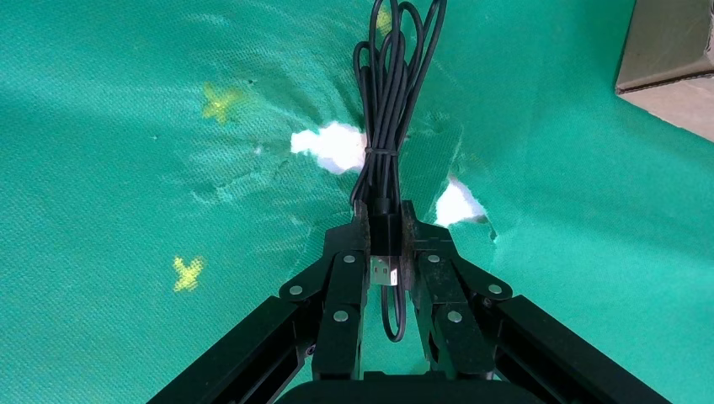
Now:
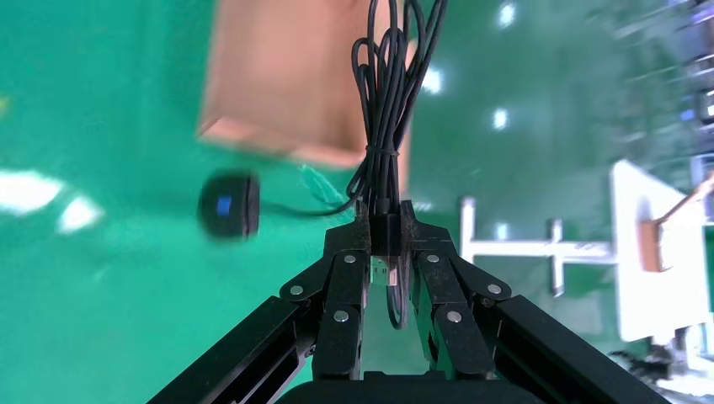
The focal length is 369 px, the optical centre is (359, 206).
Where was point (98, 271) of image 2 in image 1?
hidden
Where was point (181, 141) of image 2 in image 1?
[598, 78]
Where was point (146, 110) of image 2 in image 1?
[564, 17]
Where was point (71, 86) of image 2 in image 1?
out of view
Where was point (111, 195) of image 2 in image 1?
[503, 157]
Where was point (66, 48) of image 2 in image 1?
out of view
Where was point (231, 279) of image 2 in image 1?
[620, 316]
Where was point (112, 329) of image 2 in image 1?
hidden
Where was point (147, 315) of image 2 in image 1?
hidden
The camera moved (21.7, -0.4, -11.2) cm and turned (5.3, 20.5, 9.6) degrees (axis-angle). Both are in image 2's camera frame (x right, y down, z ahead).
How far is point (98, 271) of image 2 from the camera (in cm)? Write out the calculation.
Same point in image 1: hidden, so can't triangulate
Depth by eye: about 31.0 cm
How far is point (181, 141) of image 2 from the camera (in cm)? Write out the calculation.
Same point in image 1: (598, 78)
Lens distortion: small
With the camera's turn undone = (598, 78) rotated by (-5.3, -20.5, -9.6) degrees = (420, 107)
Disparity in x = 420 - 181 = 239 px
Pixels from centre = 420 - 359 = 61 px
Depth = (focal length * move right - pixels from centre * move ahead) / disparity = (369 * 21.7 - 61 * (-11.2)) / 239 = (8007.3 - (-683.2)) / 239 = 8690.5 / 239 = 36.4 cm
